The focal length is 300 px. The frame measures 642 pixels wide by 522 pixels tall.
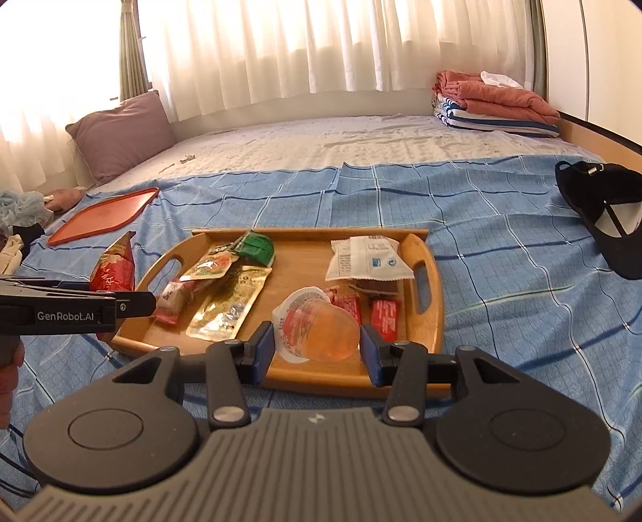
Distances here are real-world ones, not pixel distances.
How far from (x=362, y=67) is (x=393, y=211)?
1163mm

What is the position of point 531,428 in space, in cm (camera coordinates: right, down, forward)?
(4.4, 3.5, 4.2)

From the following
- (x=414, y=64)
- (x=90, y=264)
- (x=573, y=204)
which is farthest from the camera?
(x=414, y=64)

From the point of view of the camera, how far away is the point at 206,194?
649 mm

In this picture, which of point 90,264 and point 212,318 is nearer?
point 212,318

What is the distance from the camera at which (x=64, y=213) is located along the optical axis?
865 mm

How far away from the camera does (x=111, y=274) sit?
190 millimetres

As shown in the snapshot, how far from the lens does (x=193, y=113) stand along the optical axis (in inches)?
59.67

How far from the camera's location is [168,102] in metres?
1.484

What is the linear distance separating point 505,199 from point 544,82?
122.3cm

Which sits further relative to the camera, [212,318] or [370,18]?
[370,18]

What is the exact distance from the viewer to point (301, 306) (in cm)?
13.8

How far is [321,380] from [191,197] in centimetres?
59.1

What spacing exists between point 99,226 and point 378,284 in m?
0.722

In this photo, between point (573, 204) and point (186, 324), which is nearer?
point (186, 324)

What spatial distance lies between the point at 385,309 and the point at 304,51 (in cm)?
147.3

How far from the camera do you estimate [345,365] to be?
25.6cm

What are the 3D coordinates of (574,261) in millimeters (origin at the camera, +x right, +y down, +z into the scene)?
(366, 7, 311)

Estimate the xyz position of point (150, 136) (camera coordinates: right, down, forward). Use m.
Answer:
(-0.929, -0.664, 1.374)

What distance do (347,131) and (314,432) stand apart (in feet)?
4.005

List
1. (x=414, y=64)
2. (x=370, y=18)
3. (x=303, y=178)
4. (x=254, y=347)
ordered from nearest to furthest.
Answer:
1. (x=254, y=347)
2. (x=303, y=178)
3. (x=370, y=18)
4. (x=414, y=64)

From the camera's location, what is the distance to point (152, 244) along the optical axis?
19.57 inches

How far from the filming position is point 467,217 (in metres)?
0.455
